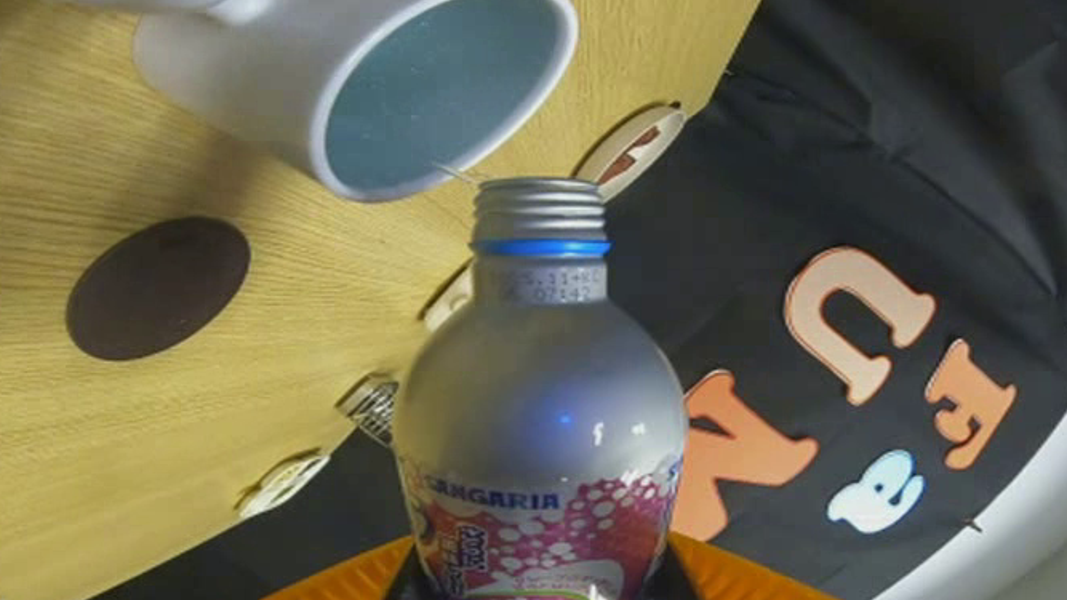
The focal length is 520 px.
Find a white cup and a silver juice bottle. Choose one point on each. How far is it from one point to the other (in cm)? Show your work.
White cup: at (395, 106), depth ~ 14.8 cm
Silver juice bottle: at (538, 418), depth ~ 9.1 cm
Gap in the image plane ~ 11.4 cm
Depth gap = 14.8 - 9.1 = 5.7 cm
Straight-line distance = sqrt(gap in the image plane**2 + depth gap**2) = sqrt(11.4**2 + 5.7**2) = 12.7 cm
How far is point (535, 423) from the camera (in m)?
0.091
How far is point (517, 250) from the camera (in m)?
0.100
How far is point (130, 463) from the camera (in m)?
0.307
